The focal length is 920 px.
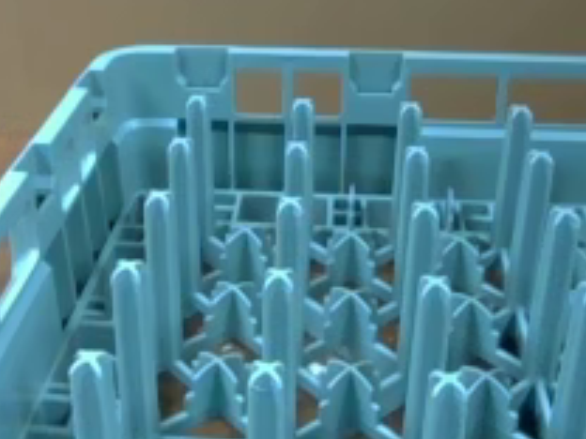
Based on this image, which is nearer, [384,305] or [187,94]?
[384,305]

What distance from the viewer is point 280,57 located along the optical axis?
48.7 cm

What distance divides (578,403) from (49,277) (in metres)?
0.216

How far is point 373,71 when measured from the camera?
1.597ft

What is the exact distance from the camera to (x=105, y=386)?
280 mm

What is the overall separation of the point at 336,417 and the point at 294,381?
27 mm

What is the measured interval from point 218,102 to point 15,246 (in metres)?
0.170

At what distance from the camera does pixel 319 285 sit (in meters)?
0.453

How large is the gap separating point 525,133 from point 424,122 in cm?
5.5

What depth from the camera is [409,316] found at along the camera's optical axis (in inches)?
16.04

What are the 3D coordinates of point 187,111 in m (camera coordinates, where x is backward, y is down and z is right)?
(-0.473, -0.057, -0.055)

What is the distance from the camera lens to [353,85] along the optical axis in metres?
0.489

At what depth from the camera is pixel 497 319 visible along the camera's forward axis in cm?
43.4

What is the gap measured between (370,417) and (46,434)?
0.127 m

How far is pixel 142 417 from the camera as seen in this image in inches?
13.71

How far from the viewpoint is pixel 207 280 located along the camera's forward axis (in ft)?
1.507

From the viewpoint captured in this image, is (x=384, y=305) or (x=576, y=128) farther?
(x=576, y=128)

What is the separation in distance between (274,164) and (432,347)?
16.6 cm

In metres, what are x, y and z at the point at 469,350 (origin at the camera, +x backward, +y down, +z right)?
(-0.428, 0.060, 0.081)

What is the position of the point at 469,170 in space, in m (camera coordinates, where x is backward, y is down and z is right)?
(-0.513, -0.028, 0.098)
